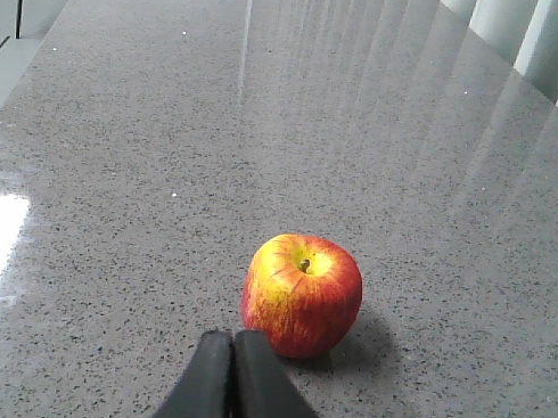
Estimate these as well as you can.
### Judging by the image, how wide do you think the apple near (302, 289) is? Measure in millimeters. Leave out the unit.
68

